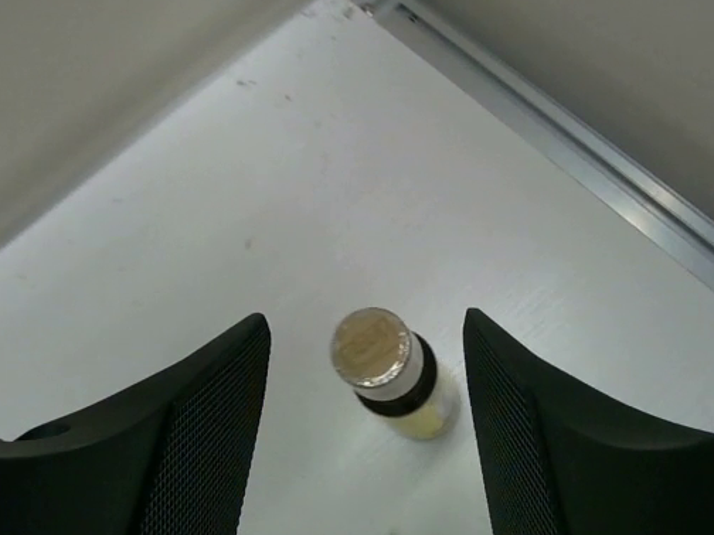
Straight-line distance, point <522, 330> to point <636, 388>?
Options: 70 millimetres | 33 millimetres
70 millimetres
If I'm looking through this camera, how far away is point <636, 388>?
Options: 156 millimetres | 304 millimetres
304 millimetres
How far into the scene is point <431, 193>, counting from the camera?
Options: 373 millimetres | 581 millimetres
373 millimetres
What's the camera depth reading for point <262, 231>?
Options: 391 millimetres | 233 millimetres
391 millimetres
